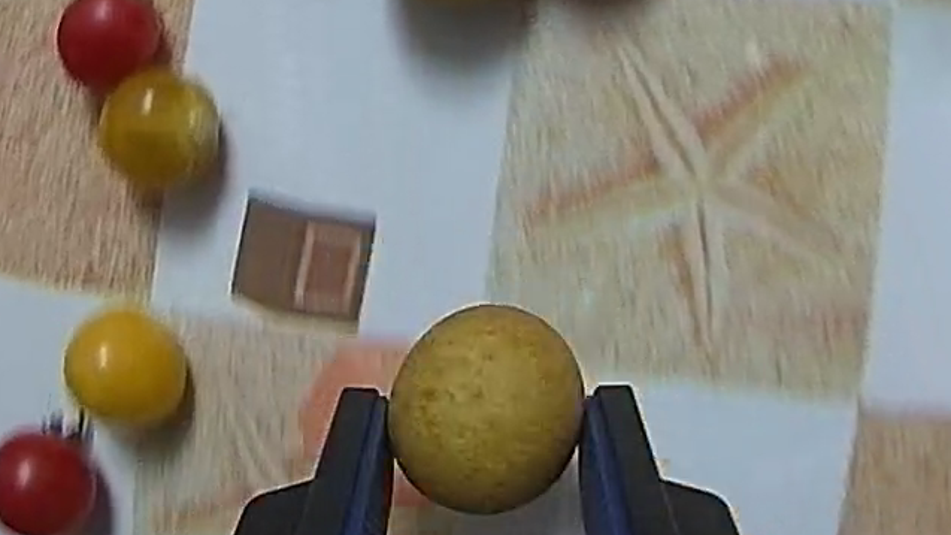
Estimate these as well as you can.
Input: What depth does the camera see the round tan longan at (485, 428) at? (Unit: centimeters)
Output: Around 10.8cm.
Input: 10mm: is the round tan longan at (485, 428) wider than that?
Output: Yep
